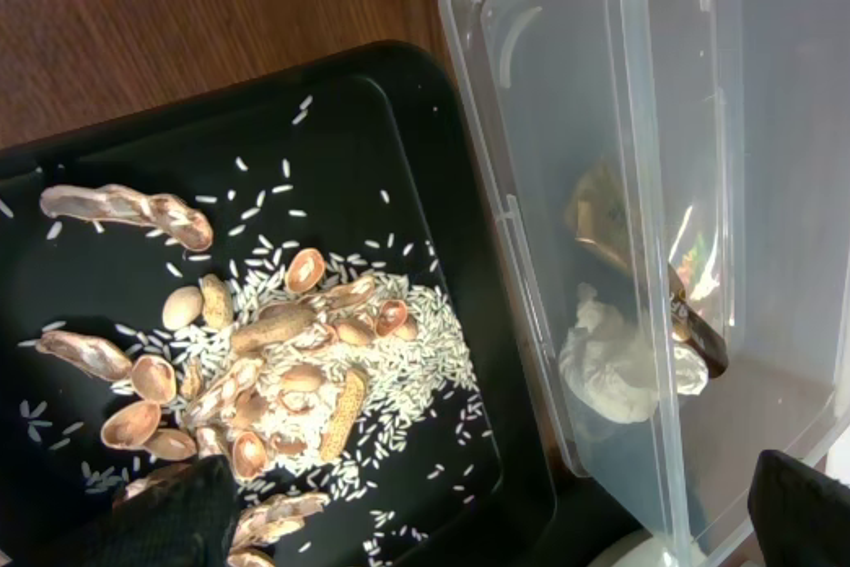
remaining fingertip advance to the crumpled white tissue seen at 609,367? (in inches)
~6.6 in
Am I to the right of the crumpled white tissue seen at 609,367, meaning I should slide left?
Nope
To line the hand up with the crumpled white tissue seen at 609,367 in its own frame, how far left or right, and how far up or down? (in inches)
2.4 in right, 3.4 in down
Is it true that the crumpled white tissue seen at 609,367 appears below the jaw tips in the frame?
Nope
